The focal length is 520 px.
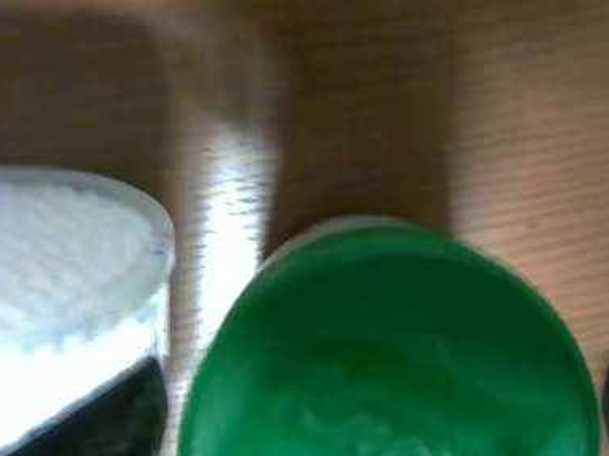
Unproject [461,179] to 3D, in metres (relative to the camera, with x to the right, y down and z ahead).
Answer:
(0.049, -0.015, 0.155)

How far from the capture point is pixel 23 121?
0.148 metres

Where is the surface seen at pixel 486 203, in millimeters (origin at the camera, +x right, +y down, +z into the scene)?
(58, -8, 159)

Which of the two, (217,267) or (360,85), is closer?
(360,85)

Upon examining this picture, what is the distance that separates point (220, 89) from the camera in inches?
5.70

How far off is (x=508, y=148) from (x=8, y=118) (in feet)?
0.458

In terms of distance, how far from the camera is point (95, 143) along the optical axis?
0.151 metres

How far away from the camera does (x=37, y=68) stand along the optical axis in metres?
0.143

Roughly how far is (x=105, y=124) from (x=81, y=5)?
0.030 metres

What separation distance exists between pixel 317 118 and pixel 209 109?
0.030 metres

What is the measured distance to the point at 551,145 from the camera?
151mm

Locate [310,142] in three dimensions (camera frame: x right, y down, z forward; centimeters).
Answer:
(0.2, -2.5, 15.1)

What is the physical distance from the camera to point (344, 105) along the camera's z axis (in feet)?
0.481

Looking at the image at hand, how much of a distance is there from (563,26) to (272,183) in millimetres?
95

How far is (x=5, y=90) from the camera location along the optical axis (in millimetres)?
145

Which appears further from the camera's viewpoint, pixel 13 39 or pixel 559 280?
pixel 559 280

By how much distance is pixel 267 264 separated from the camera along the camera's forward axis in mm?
162

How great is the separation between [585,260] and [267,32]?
0.126 metres

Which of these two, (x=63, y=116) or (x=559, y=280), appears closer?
(x=63, y=116)

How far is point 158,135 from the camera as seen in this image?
150 millimetres

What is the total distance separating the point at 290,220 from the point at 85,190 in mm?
58
